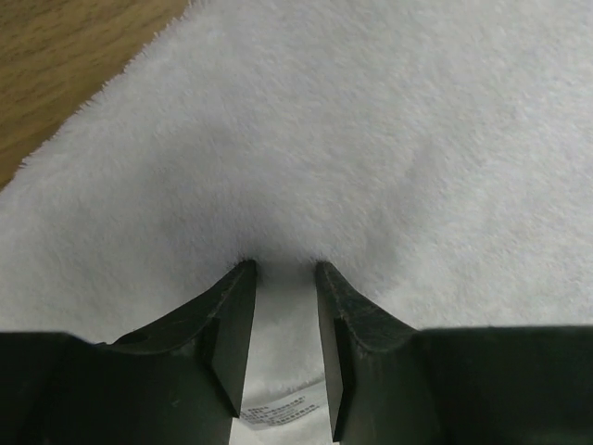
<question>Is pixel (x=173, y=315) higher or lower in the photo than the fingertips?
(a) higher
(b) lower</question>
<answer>b</answer>
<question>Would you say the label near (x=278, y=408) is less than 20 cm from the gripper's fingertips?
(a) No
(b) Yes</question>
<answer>b</answer>
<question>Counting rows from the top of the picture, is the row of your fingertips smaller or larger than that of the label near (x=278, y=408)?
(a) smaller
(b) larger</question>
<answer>a</answer>
